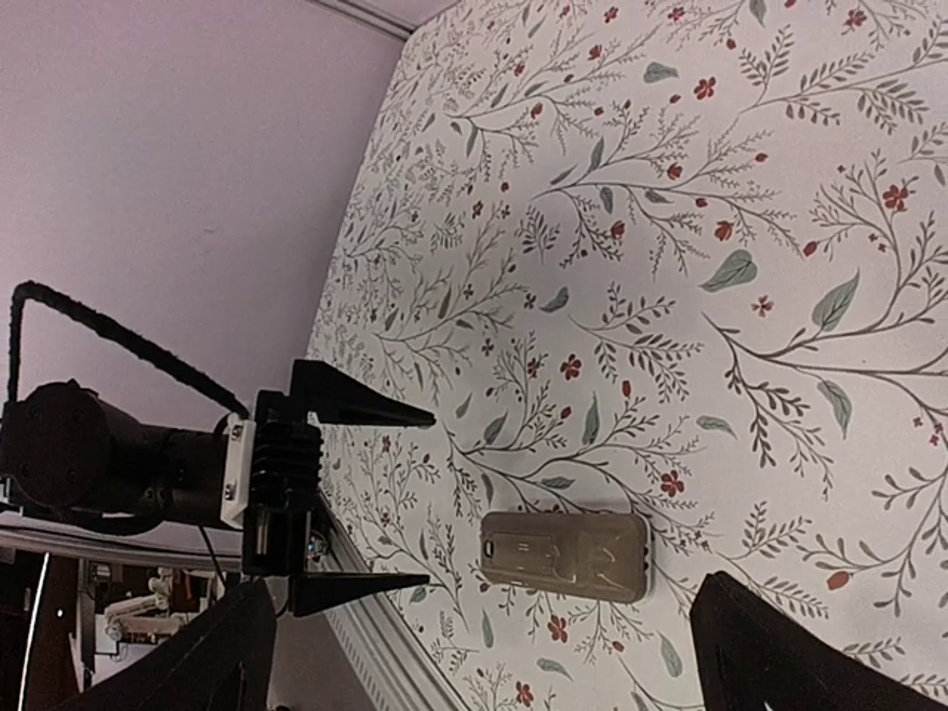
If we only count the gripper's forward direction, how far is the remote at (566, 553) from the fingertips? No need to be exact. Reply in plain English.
Approximately 0.13 metres.
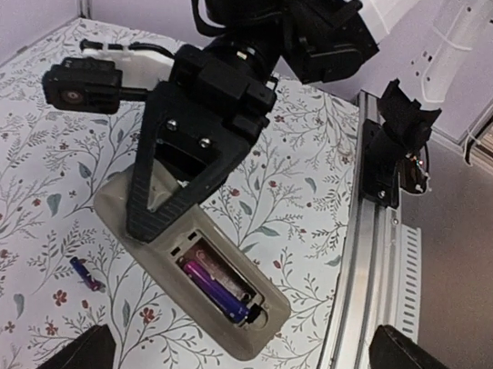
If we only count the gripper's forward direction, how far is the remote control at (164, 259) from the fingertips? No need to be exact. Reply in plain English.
Approximately 0.07 metres.
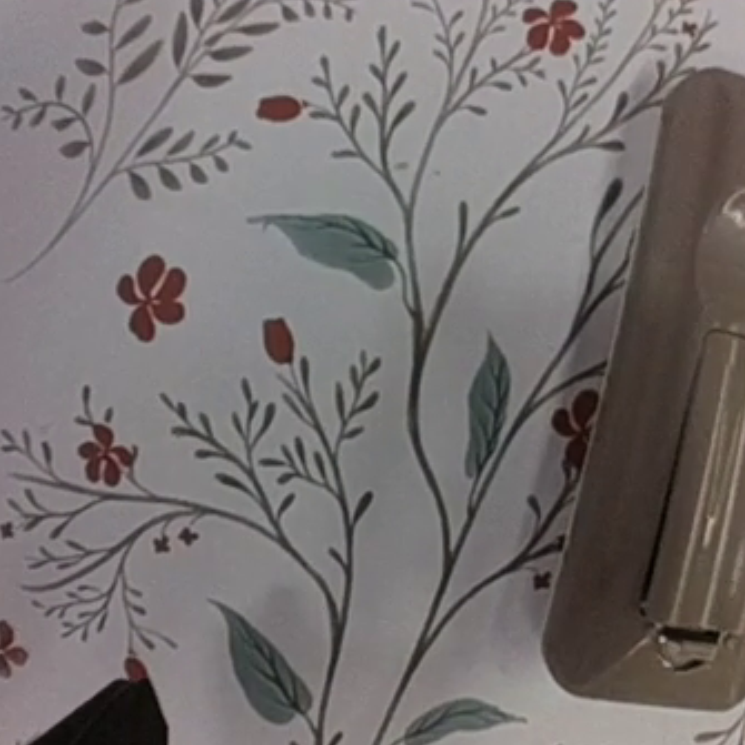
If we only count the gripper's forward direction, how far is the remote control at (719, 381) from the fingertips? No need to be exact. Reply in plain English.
Approximately 0.06 metres.
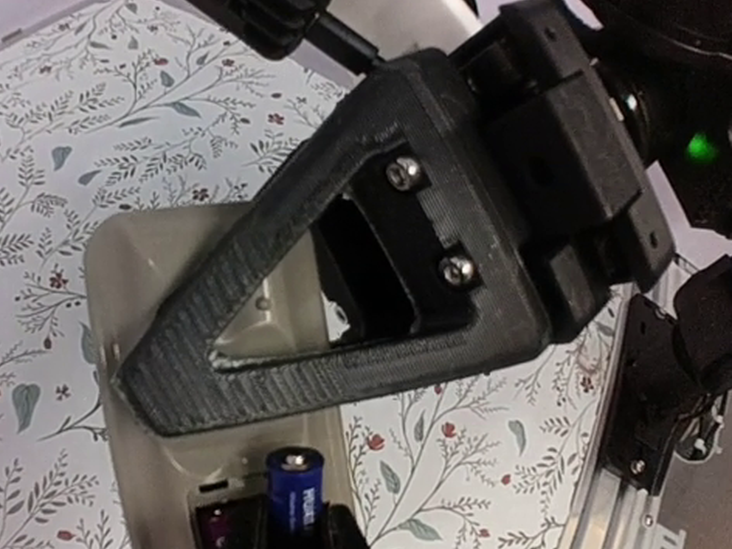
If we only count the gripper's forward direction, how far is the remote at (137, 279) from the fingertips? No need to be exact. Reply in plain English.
Approximately 0.02 metres.
